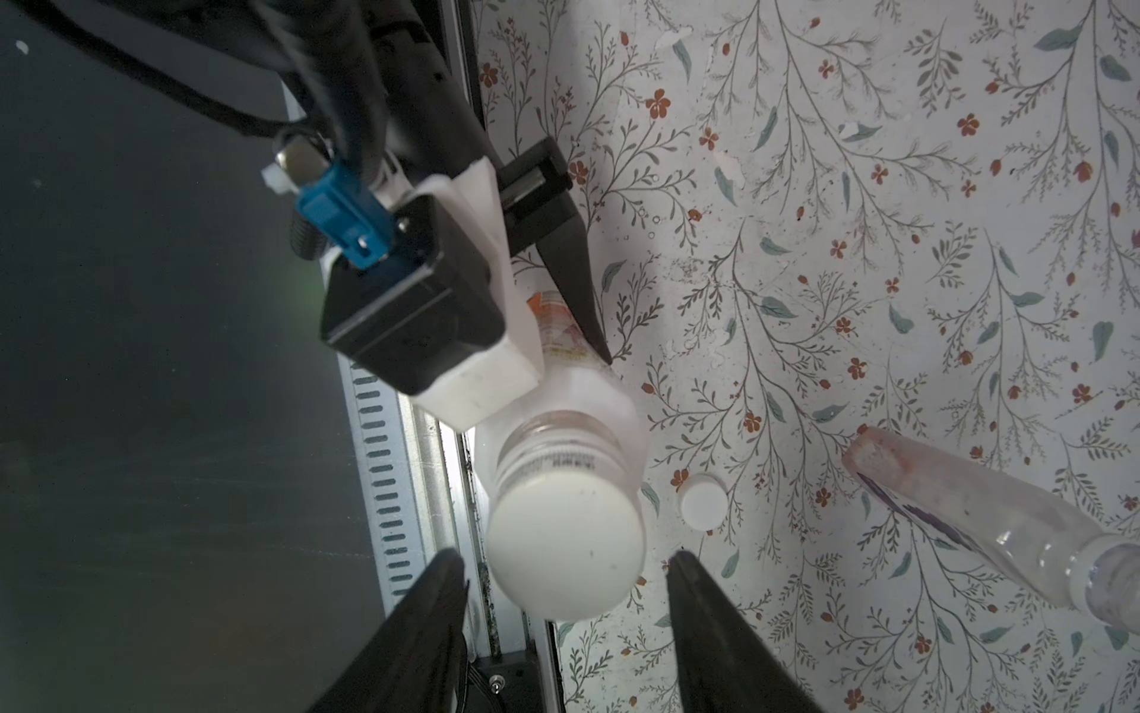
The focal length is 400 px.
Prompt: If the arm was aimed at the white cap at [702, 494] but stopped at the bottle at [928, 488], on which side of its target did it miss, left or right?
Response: Right.

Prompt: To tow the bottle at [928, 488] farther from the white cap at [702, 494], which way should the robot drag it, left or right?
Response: Right.

